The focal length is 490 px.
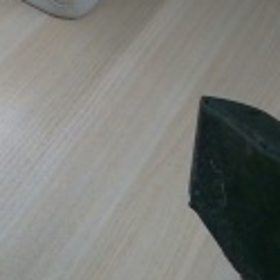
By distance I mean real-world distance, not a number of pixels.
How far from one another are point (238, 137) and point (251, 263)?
0.022 meters

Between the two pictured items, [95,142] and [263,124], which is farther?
[95,142]

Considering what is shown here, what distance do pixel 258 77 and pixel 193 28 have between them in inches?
1.63

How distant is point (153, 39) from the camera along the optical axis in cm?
26.1

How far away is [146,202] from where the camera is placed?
0.212 m

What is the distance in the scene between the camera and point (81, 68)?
237mm

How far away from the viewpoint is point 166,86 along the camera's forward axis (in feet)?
0.812

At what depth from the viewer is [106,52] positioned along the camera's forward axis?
0.247 meters

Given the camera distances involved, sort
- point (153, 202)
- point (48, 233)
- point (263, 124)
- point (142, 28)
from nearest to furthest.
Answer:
point (263, 124) → point (48, 233) → point (153, 202) → point (142, 28)

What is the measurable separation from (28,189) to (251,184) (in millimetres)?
123

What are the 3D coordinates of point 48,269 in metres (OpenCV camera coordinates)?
(-0.034, 0.048, 0.183)

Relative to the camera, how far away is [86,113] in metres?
0.224

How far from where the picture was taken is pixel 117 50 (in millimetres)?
250

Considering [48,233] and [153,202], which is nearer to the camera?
[48,233]

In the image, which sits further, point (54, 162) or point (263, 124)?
point (54, 162)

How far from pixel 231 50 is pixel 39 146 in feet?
0.399

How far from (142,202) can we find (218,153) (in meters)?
0.114

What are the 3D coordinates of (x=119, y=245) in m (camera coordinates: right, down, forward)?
(-0.009, 0.041, 0.199)

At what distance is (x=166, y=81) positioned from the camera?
24.9 centimetres

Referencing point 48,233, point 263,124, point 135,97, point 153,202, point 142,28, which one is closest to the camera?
point 263,124

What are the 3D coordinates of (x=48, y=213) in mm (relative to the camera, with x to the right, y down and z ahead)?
(-36, 30, 194)

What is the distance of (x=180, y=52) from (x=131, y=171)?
0.255 feet

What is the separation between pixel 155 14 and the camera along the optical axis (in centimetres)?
27.1
